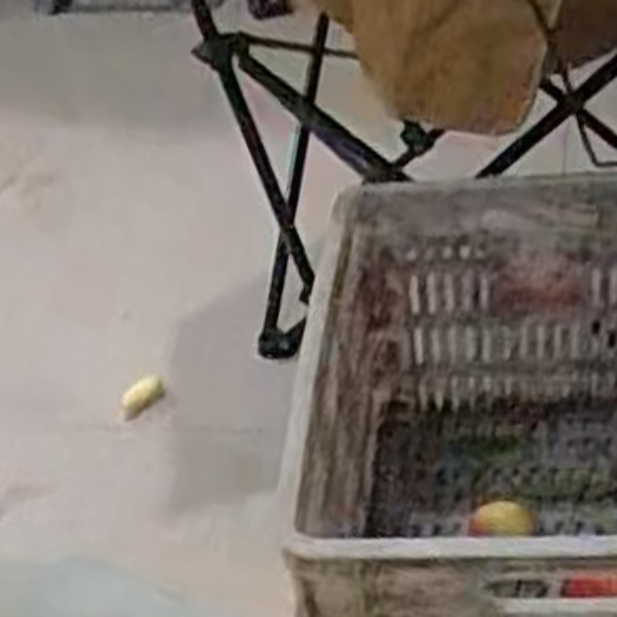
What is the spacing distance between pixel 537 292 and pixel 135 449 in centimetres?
43.3

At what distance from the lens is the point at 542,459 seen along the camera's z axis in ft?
3.75

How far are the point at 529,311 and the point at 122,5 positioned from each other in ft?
3.83

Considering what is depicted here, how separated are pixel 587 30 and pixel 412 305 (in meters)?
0.29

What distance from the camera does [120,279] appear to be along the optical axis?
4.918ft

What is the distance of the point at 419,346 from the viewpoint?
114.7 centimetres

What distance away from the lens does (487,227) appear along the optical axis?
1.07 m

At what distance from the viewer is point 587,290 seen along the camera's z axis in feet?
3.63

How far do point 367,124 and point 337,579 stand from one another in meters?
0.71

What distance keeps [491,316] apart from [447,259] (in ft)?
0.23

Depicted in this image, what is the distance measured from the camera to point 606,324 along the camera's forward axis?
3.644 ft

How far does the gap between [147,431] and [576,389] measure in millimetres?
433

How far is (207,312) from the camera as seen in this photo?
1408mm

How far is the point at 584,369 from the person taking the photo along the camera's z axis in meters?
1.14

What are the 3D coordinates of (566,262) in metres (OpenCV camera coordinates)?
(0.227, -0.040, 1.078)

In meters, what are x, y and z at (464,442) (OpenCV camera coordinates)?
(0.146, 0.125, 1.134)

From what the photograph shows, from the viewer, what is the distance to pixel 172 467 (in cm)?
120.3

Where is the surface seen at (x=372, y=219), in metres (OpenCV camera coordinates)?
(0.057, -0.077, 1.087)
